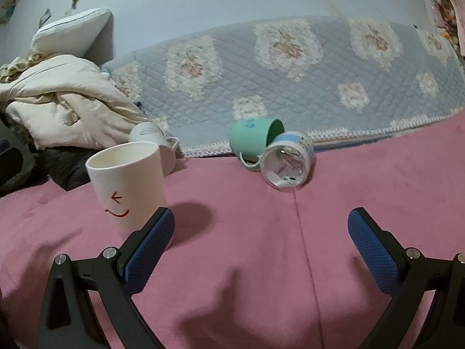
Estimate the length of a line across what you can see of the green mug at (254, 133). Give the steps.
Actual span: about 9.2 cm
Endpoints: (238, 157), (266, 118)
Span in pixels = sqrt((266 - 238)^2 + (157 - 118)^2) = 48 px
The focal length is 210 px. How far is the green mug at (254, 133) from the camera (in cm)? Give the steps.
Depth = focal length * actual span / span in pixels = 210 * 9.2 / 48 = 40.2 cm
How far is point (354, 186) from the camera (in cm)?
27.1
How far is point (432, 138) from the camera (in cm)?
37.0
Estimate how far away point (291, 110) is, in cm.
54.1
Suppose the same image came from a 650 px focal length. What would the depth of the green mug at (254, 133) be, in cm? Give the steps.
Depth = focal length * actual span / span in pixels = 650 * 9.2 / 48 = 124.6 cm
